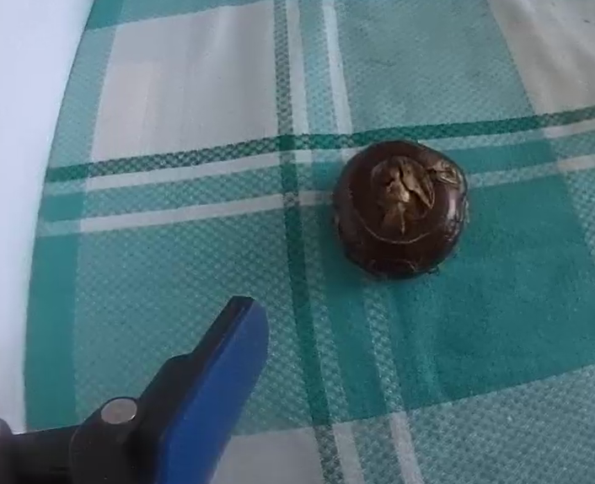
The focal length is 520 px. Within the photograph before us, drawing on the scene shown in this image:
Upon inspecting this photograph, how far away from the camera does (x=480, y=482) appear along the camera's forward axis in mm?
135

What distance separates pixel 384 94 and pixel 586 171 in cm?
8.4

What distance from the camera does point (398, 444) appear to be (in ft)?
0.467

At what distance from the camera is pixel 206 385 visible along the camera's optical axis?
9.2cm

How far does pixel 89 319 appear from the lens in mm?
166

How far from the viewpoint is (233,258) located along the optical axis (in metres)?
0.171

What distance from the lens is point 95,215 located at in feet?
0.595

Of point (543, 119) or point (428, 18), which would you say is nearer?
point (543, 119)

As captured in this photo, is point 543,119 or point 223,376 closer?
point 223,376

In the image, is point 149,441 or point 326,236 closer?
point 149,441

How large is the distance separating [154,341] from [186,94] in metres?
0.096

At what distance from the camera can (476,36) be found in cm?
20.4

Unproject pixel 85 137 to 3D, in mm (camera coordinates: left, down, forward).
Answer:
(88, -38, 196)

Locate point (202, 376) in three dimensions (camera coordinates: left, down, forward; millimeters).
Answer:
(18, 24, 92)

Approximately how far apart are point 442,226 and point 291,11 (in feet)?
0.412

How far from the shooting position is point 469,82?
0.194 metres

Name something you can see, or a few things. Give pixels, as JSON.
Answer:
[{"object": "dark brown water chestnut", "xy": [400, 209]}]

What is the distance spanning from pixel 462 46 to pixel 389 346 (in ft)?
0.429
